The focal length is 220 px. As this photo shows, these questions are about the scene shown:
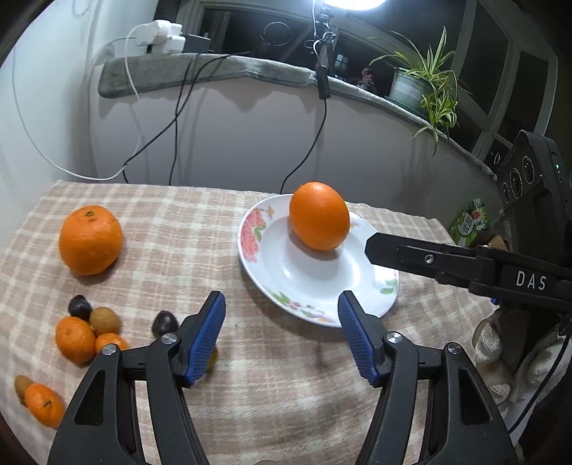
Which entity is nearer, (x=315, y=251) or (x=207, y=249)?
(x=207, y=249)

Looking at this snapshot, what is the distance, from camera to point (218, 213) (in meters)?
0.27

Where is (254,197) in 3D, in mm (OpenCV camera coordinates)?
(-40, -58, 316)

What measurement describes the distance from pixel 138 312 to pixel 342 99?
478 mm

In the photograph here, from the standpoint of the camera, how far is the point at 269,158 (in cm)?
45.2

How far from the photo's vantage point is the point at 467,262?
0.07 m

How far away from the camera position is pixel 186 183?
1.512 feet

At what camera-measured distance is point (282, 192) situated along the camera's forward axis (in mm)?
519

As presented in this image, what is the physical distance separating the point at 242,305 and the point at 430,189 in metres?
0.66

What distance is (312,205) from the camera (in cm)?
21.7

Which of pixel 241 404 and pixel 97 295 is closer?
pixel 241 404

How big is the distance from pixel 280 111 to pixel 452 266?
1.332 ft

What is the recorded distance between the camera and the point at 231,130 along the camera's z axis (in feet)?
1.29

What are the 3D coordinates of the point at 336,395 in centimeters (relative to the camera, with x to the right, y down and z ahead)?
(4.4, 12.7, 14.1)

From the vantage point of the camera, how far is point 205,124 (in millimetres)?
375

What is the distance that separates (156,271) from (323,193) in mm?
185

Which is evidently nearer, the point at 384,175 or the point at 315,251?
the point at 315,251

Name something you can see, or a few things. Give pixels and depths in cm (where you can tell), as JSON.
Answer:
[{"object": "small fruits", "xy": [87, 330]}, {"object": "checked cloth", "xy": [185, 228], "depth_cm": 23.9}]
